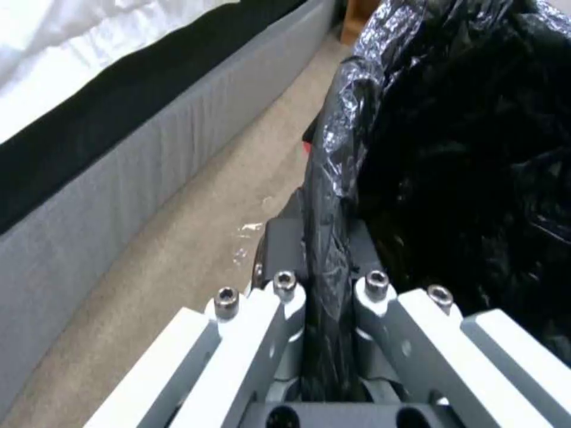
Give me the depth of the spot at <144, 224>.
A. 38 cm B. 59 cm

B. 59 cm

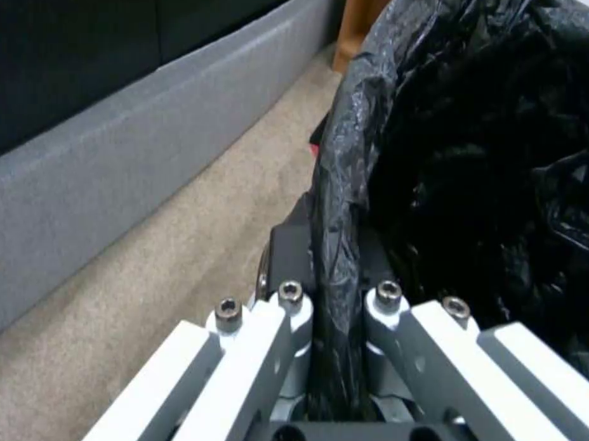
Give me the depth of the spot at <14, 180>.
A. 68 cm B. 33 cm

B. 33 cm

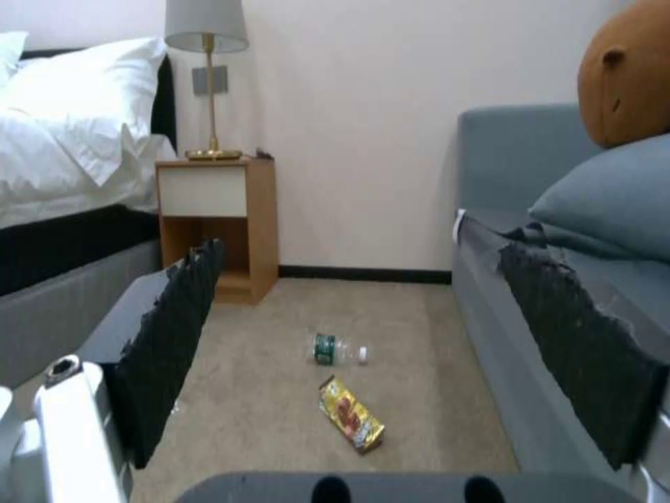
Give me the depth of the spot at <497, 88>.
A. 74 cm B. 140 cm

B. 140 cm

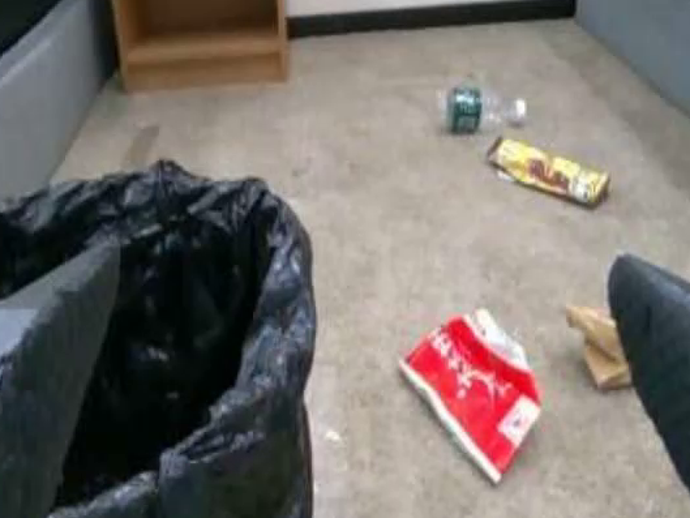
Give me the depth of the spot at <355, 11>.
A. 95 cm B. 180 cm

B. 180 cm

